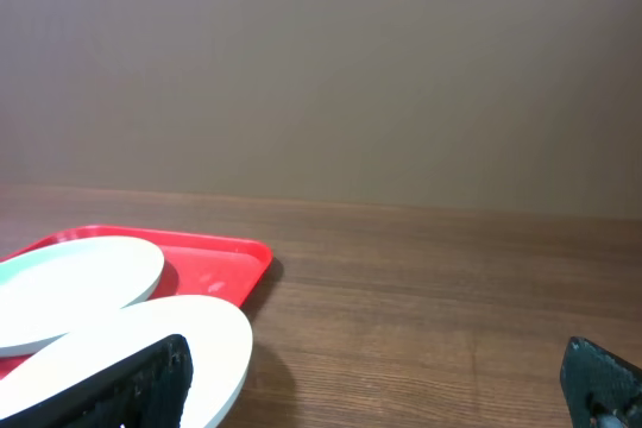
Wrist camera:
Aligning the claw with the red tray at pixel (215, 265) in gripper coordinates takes 191 mm left and 173 mm down.
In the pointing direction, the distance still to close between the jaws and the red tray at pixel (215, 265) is 311 mm.
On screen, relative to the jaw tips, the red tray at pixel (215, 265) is higher.
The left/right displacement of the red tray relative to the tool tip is 191 mm left.
